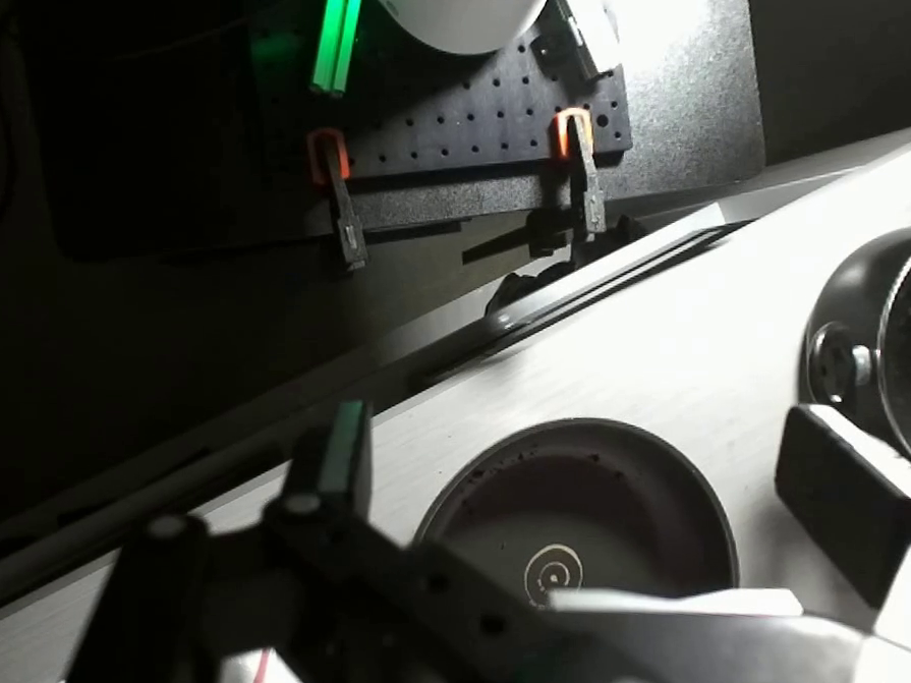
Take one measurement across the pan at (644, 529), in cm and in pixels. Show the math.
Real span ≈ 24.9 cm
Opposite edges: (422, 519), (716, 503)
Span in the image = √((716 − 422)² + (519 − 503)²) = 294 px
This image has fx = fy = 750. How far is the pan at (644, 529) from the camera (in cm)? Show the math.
Depth = focal length × real span / span in the image = 750 × 24.9 / 294 = 63.5 cm
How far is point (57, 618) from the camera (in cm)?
59.9
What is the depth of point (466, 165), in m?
0.600
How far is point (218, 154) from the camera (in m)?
0.569
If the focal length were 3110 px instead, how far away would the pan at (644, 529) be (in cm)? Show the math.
Depth = focal length × real span / span in the image = 3110 × 24.9 / 294 = 263.4 cm
